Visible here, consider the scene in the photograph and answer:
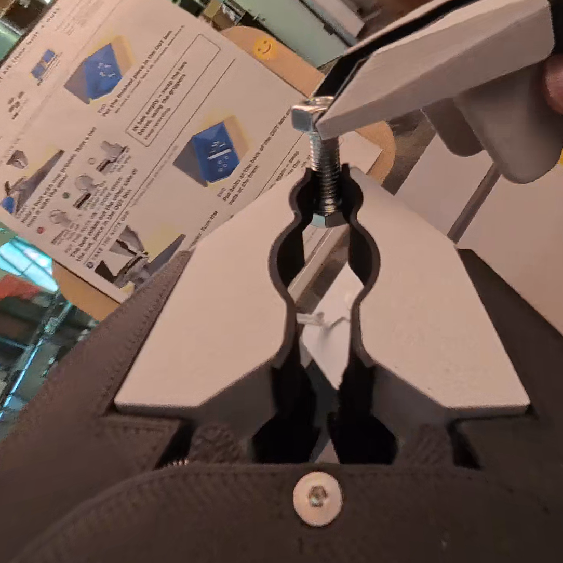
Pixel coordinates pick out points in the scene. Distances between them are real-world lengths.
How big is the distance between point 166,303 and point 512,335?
2.57 inches

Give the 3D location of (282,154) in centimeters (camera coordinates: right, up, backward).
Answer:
(0.2, 13.6, -42.5)

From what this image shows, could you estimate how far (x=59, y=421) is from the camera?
0.071m

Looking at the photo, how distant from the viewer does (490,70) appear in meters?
0.094

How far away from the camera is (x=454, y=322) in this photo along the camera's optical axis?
3.02 inches

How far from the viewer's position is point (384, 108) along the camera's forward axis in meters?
0.106

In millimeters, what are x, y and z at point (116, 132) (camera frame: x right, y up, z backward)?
(-165, 155, -428)

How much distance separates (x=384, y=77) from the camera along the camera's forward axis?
102 mm

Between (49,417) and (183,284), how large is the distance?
30 mm

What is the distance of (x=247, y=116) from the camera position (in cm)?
41.9

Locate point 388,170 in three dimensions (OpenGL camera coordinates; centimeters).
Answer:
(11.5, 12.0, -42.0)

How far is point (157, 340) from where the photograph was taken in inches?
3.19

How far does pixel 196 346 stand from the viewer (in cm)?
7.9

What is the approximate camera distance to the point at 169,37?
0.412m

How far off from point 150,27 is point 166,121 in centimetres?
10.2
